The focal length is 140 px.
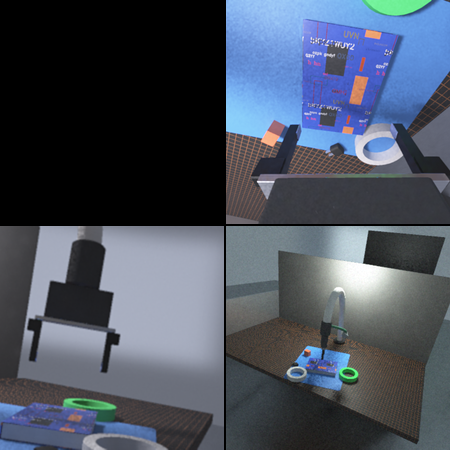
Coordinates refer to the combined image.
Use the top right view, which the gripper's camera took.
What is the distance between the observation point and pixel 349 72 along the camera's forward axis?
0.202 m

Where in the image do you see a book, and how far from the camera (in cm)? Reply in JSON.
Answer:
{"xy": [341, 75], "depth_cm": 20.4}

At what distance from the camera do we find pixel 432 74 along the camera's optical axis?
0.225 meters

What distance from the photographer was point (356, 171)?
384 mm

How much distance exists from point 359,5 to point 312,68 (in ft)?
0.326

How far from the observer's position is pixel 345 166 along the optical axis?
37.1cm

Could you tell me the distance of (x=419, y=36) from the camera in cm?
19.5

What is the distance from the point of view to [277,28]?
7.48 inches

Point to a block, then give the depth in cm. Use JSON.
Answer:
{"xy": [273, 133], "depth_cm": 25.8}

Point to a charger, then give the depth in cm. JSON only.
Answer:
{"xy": [335, 149], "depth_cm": 30.7}

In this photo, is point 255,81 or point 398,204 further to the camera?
point 255,81

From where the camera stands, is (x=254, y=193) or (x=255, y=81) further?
(x=254, y=193)

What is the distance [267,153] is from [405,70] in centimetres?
35.5

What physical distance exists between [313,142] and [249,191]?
347 millimetres

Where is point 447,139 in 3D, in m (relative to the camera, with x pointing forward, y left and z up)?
(1.214, -0.947, -0.240)

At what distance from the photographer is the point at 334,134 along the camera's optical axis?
30.2 cm

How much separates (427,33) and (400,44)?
3.6cm

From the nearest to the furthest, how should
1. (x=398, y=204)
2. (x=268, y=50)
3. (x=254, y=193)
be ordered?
(x=398, y=204), (x=268, y=50), (x=254, y=193)

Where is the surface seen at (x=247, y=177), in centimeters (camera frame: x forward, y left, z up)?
(41.1, 27.4, -19.9)

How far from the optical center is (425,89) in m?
0.240
